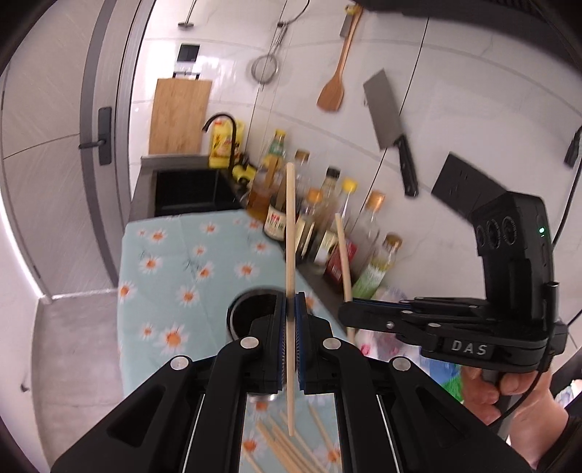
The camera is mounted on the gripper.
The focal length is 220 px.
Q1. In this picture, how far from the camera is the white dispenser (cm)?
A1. I'd need a view that shows the white dispenser, and this one doesn't.

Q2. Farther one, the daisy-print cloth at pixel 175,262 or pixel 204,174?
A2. Pixel 204,174

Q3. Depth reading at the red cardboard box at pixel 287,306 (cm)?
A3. There isn't a red cardboard box in this view.

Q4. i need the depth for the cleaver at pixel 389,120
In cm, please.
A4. 38.3 centimeters

